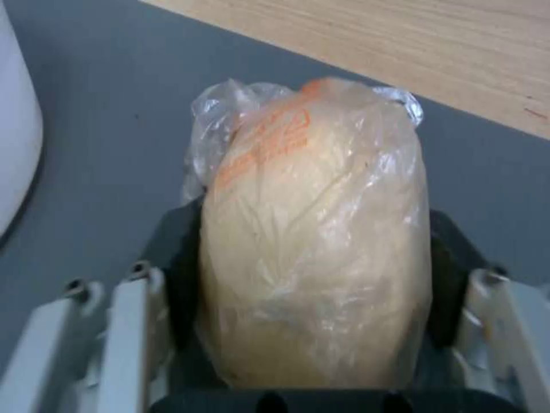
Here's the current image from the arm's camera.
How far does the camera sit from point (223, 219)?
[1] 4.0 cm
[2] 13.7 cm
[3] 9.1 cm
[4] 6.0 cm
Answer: [3] 9.1 cm
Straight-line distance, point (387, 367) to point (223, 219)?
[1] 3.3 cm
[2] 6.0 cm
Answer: [2] 6.0 cm
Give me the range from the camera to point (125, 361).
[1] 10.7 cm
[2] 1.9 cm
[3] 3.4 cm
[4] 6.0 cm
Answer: [4] 6.0 cm
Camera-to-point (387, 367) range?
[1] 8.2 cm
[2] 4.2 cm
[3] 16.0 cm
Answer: [1] 8.2 cm
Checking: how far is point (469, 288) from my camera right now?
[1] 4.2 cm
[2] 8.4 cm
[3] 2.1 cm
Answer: [2] 8.4 cm
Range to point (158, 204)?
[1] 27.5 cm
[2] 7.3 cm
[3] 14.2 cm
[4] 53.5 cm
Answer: [3] 14.2 cm
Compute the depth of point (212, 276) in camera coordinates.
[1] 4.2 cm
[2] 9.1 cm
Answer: [2] 9.1 cm
